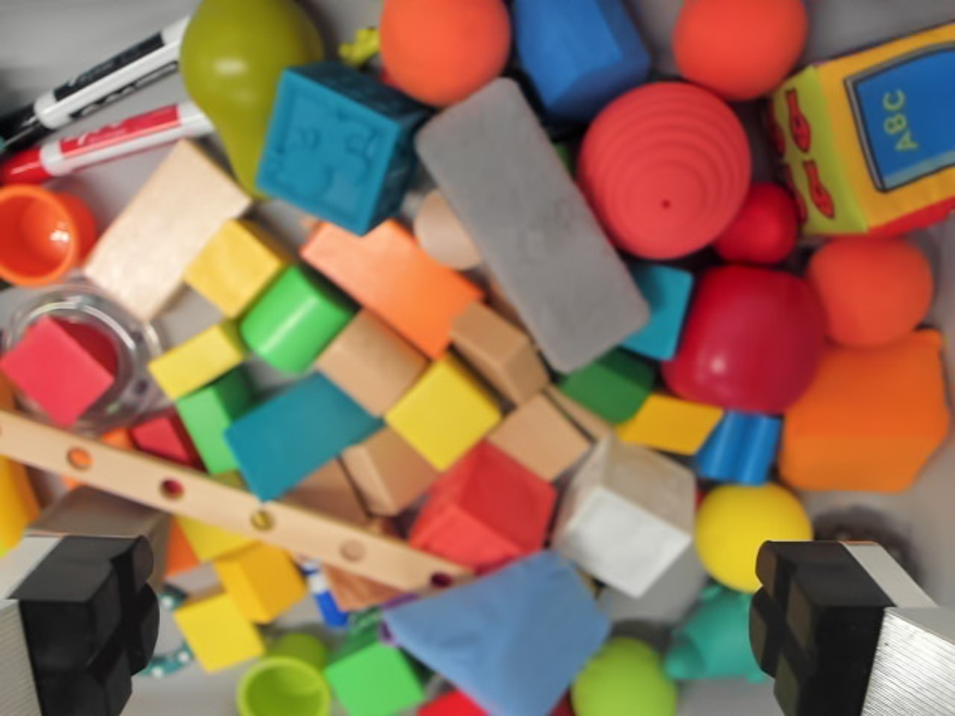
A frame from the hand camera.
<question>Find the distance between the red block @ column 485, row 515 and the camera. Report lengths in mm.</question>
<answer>394 millimetres</answer>
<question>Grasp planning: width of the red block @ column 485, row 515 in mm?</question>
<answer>69 millimetres</answer>
